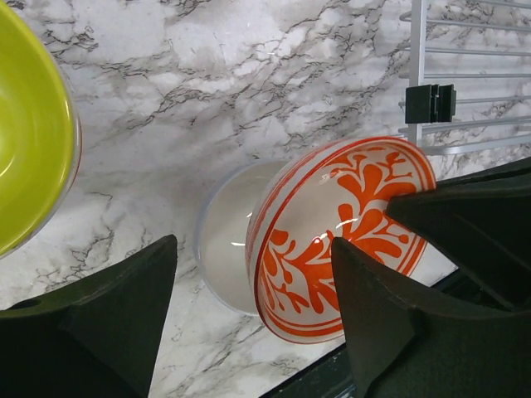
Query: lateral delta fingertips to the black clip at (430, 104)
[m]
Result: Right 0.135 m
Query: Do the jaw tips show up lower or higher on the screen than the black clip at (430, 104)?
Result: Lower
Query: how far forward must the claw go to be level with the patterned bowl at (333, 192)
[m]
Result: 0.050 m
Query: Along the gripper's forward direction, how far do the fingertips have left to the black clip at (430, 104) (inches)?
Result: 5.6 in
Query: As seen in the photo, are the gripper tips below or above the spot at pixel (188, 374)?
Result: Above
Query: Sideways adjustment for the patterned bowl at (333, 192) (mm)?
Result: Right 46 mm
